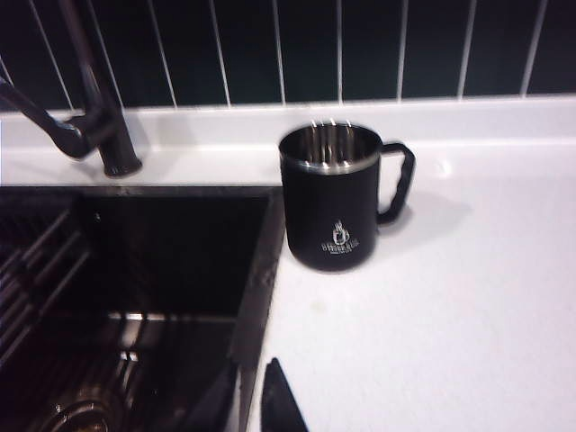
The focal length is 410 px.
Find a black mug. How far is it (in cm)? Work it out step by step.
Pixel: (346, 218)
Opposite edges: (344, 124), (356, 264)
Apparent size = sqrt((356 - 344)^2 + (264 - 124)^2) = 141 px
Real size ≈ 12.4 cm
Depth = focal length * real size / apparent size = 410 * 12.4 / 141 = 36.1 cm
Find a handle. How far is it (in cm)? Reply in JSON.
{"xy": [394, 148], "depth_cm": 34.4}
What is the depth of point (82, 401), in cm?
50.4
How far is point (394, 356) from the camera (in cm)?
29.4
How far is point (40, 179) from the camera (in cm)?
55.3
